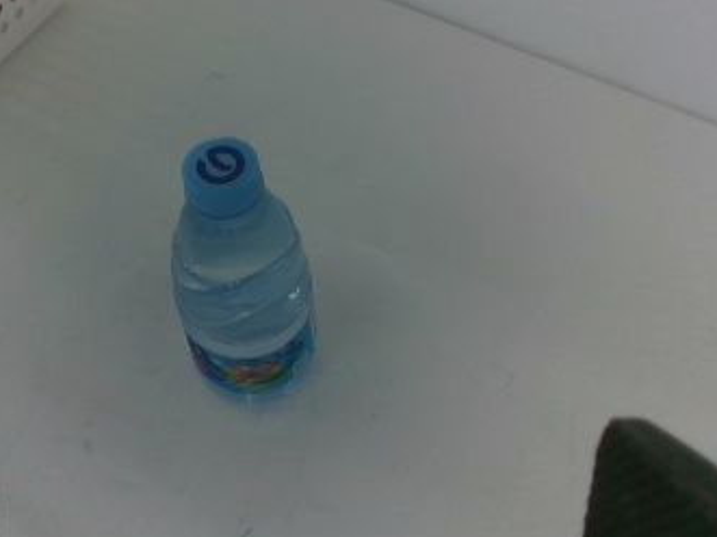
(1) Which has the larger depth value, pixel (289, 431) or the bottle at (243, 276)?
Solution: Pixel (289, 431).
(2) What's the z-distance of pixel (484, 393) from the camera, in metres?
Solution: 0.525 metres.
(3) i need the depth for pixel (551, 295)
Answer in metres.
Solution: 0.560 metres.
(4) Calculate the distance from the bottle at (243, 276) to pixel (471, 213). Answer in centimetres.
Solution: 21.6 centimetres.
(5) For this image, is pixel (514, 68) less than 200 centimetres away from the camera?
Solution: Yes.
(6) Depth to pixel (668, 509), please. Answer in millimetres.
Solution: 103 millimetres.
